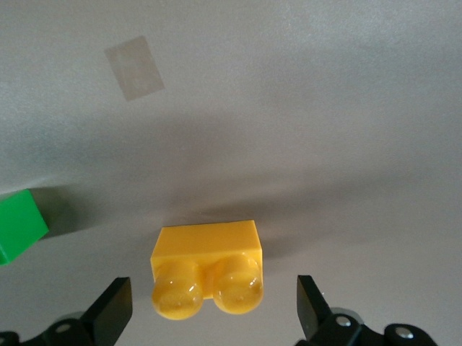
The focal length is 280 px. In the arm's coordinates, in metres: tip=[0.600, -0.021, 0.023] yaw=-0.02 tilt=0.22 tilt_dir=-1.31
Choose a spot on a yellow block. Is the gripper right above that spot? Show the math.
Yellow block: pixel (207, 268)
Going straight down, the gripper lands at: (215, 281)
Error right in the image ≈ -0.004 m
Error up in the image ≈ 0.012 m
Image right, in the arm's axes = (cos(yaw), sin(yaw)) = (cos(-0.02), sin(-0.02)) = (1.000, -0.020)
Image up, in the arm's axes = (-sin(yaw), cos(yaw)) = (0.020, 1.000)
Move = error right × image right + error up × image up = -0.004 × (1.000, -0.020) + 0.012 × (0.020, 1.000) = (-0.004, 0.012) m
New position = tip + move = (0.600, -0.021) + (-0.004, 0.012) = (0.596, -0.009) m
Distance to move = √((-0.004)² + 0.012²) = 0.013 m
Lined up (within 0.02 m)? 0.013 < 0.02, so yes
